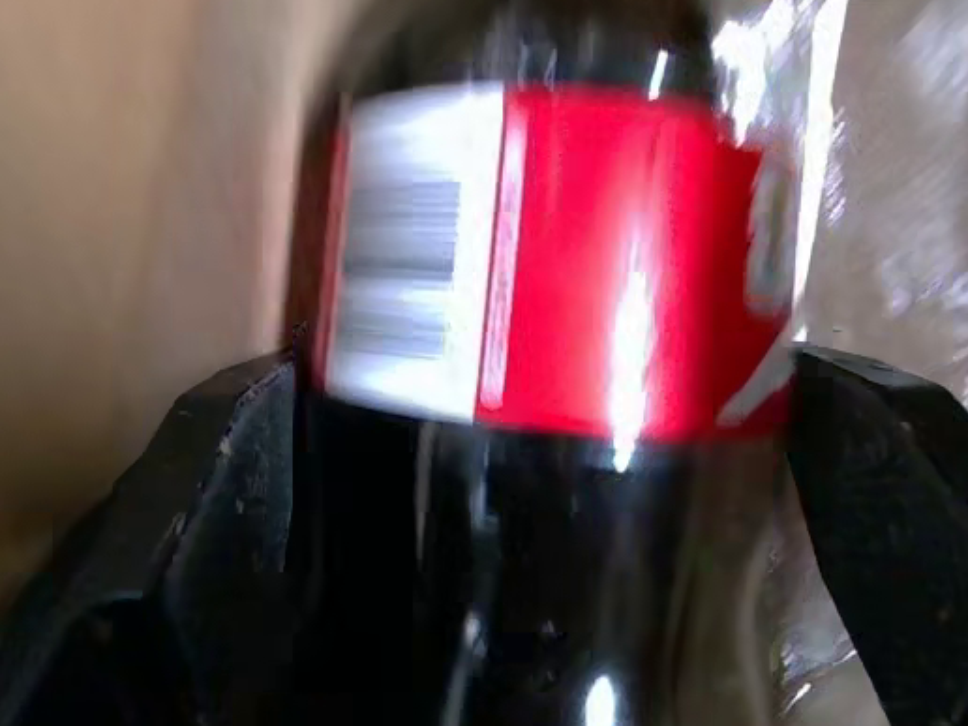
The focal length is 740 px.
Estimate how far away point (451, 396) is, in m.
0.074
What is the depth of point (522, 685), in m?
0.076
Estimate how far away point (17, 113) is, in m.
0.086
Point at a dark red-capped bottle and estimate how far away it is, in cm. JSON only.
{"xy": [544, 423], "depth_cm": 7.3}
